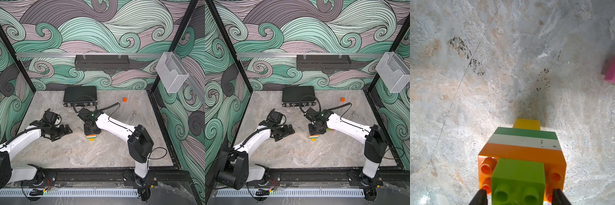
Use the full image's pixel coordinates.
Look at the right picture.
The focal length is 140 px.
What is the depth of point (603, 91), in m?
0.174
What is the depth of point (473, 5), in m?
0.163
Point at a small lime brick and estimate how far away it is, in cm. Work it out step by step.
Location: (517, 186)
Edge pixels: (491, 191), (543, 197)
Apparent size = sqrt((543 - 491)^2 + (197 - 191)^2) = 52 px
Actual size: about 3.0 cm
Distance from the camera = focal length * actual size / apparent size = 140 * 3.0 / 52 = 8.1 cm
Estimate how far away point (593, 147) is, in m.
0.192
